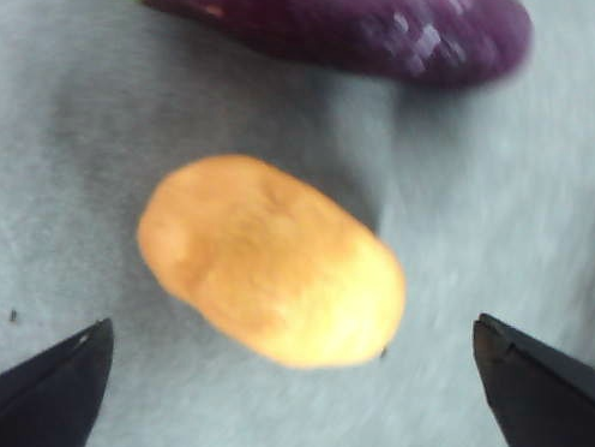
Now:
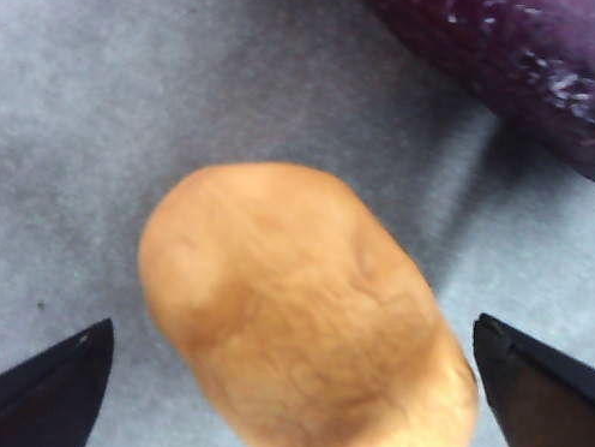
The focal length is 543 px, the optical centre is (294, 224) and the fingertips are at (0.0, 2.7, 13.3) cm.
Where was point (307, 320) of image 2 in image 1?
[249, 244]
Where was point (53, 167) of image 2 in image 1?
[74, 225]
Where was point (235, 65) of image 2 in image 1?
[165, 114]
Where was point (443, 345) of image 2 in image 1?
[351, 232]
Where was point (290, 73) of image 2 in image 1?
[204, 105]
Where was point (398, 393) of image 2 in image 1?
[329, 271]
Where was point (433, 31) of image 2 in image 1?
[275, 39]
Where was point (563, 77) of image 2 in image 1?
[368, 28]
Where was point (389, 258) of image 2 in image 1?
[291, 189]
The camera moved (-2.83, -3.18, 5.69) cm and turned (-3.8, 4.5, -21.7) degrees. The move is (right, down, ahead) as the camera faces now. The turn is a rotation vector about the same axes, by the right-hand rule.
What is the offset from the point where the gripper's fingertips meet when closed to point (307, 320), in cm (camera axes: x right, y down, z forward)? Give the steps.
In image 1: (249, 244)
Lens distortion: small
Corrected for the turn = (249, 244) rotated by (3.8, -4.5, 21.7) degrees = (209, 183)
Shift in y = 183 - 320 = -137 px
Pixels from centre = 183 - 224 = -41 px
Depth = (focal length * move down - pixels from centre * move ahead) / shift = (543 * (-3.18) - (-41) * 5.69) / (-137) = (-1726.74 - (-233.29)) / (-137) = -1493.45 / (-137) = 10.9 cm
Right of the camera = (x - centre x) * depth / focal length = (307 - 294) * 10.9 / 543 = 0.3 cm
Down from the camera = (y - centre y) * depth / focal length = (320 - 224) * 10.9 / 543 = 1.9 cm
Offset = (right, down, depth) - fingertips = (0.3, 1.9, 10.9) - (0.0, 2.7, 13.3) = (0.3, -0.8, -2.4) cm
Would the fingertips close on that exact spot? maybe
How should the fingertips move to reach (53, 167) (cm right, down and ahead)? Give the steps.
In image 1: (74, 225)
Lens distortion: small
Corrected for the turn = (74, 225) rotated by (3.8, -4.5, 21.7) degrees = (45, 96)
Shift in y = 96 - 167 = -71 px
Pixels from centre = 96 - 224 = -128 px
Depth = (focal length * move down - pixels from centre * move ahead) / shift = (543 * (-3.18) - (-128) * 5.69) / (-71) = (-1726.74 - (-728.32)) / (-71) = -998.42 / (-71) = 14.1 cm
Right of the camera = (x - centre x) * depth / focal length = (53 - 294) * 14.1 / 543 = -6.3 cm
Down from the camera = (y - centre y) * depth / focal length = (167 - 224) * 14.1 / 543 = -1.5 cm
Offset = (right, down, depth) - fingertips = (-6.3, -1.5, 14.1) - (0.0, 2.7, 13.3) = (-6.3, -4.2, 0.8) cm
Would the fingertips close on that exact spot? no
